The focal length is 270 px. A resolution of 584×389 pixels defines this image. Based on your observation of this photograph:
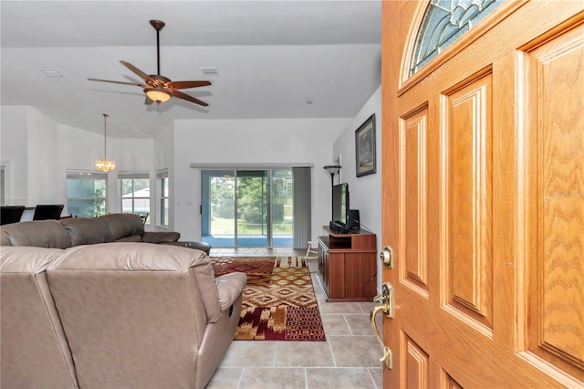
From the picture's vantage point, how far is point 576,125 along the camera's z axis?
0.41 metres

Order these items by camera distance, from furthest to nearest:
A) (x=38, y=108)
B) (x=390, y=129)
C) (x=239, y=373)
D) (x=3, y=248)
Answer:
(x=38, y=108) → (x=239, y=373) → (x=3, y=248) → (x=390, y=129)

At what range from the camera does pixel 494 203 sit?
1.76 feet

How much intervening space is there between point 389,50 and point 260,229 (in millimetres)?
5818

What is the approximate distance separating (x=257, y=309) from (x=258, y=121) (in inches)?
176

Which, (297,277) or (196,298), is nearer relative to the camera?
(196,298)

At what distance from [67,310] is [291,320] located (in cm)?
187

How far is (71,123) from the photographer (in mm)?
6586

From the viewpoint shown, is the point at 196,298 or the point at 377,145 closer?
the point at 196,298

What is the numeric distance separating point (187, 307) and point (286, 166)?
5.12 metres

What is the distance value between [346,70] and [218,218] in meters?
4.28

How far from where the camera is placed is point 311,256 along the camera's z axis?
5672 millimetres

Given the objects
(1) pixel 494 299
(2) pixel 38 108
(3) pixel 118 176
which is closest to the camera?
(1) pixel 494 299

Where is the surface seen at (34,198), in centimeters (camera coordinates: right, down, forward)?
(-557, 9, 584)

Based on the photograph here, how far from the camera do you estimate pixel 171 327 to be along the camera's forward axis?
1380mm

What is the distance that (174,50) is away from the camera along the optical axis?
396cm

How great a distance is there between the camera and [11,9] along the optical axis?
299 centimetres

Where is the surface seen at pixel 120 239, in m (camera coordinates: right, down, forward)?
(-2.39, 0.63, 3.77)

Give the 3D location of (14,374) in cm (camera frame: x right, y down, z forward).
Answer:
(-148, 96, 144)

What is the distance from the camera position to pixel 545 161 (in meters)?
0.45

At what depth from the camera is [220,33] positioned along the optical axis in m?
3.53

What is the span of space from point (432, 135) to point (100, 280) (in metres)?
1.52

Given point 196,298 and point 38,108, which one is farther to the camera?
point 38,108
